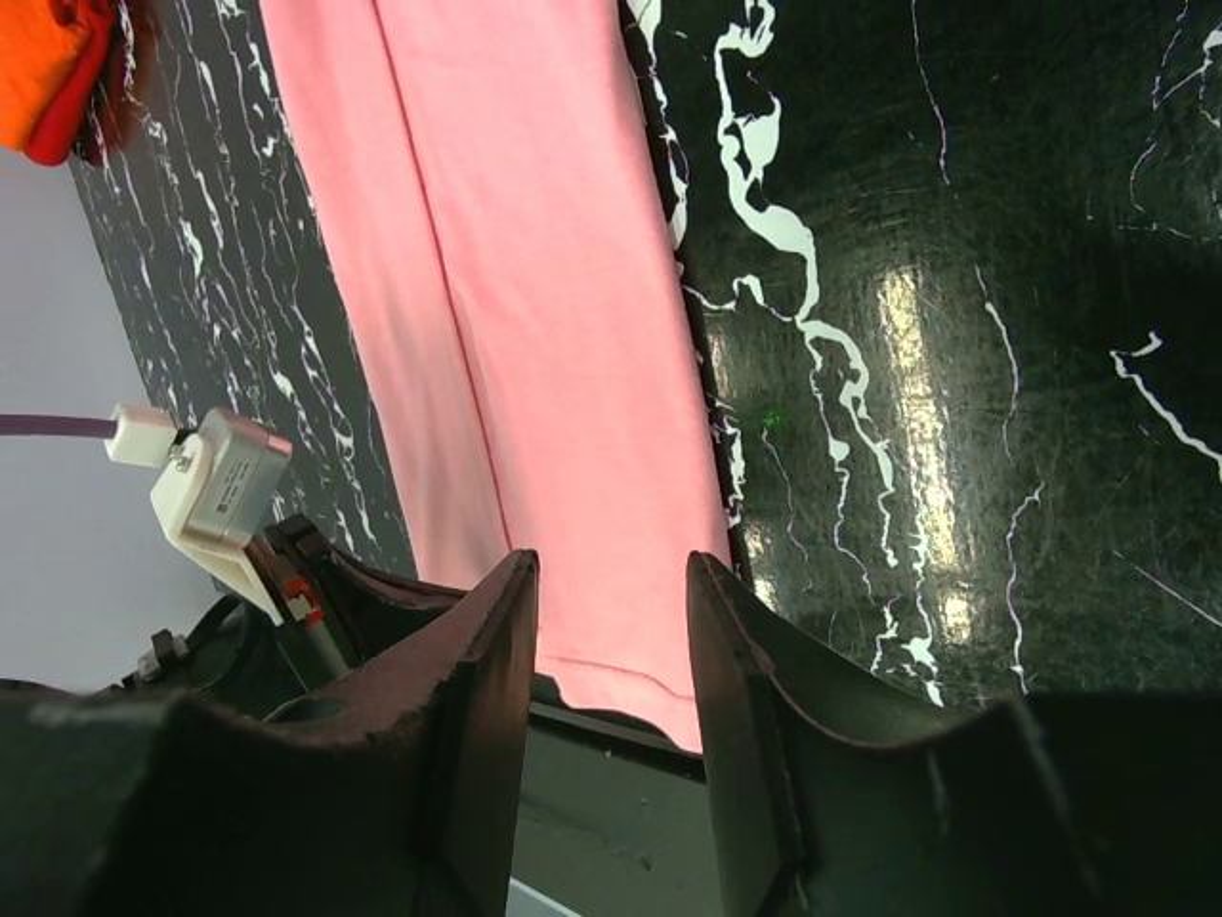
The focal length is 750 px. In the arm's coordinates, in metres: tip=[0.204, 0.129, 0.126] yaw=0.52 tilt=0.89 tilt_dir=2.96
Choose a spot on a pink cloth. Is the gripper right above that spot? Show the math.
Pink cloth: at (468, 132)
Going straight down, the gripper lands at: (872, 435)
Error right in the image ≈ -0.177 m
Error up in the image ≈ 0.095 m
Image right, in the arm's axes = (cos(yaw), sin(yaw)) = (cos(0.52), sin(0.52)) = (0.868, 0.497)
Image up, in the arm's axes = (-sin(yaw), cos(yaw)) = (-0.497, 0.868)
Move = error right × image right + error up × image up = -0.177 × (0.868, 0.497) + 0.095 × (-0.497, 0.868) = (-0.201, -0.006) m
Goal = tip + move = (0.204, 0.129) + (-0.201, -0.006) = (0.003, 0.123) m
Distance to move = √((-0.201)² + (-0.006)²) = 0.201 m
Lined up (within 0.02 m)? 0.201 ≥ 0.02, so no
